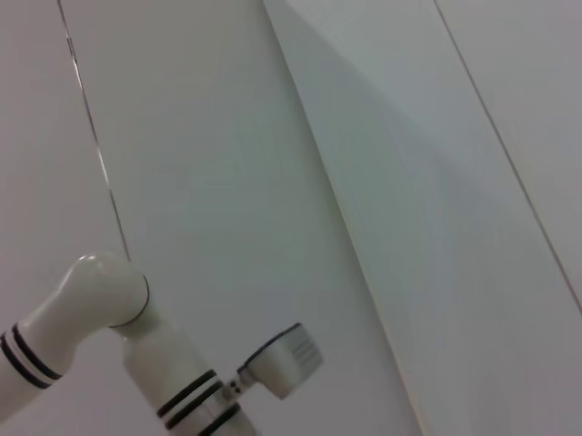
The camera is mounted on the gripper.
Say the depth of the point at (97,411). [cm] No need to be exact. 81 cm.
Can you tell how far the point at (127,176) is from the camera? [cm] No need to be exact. 91 cm.
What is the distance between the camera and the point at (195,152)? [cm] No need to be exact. 92 cm.
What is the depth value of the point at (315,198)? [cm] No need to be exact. 88 cm.
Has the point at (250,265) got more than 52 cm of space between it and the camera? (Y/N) Y.
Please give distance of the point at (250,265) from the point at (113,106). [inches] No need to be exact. 14 in.
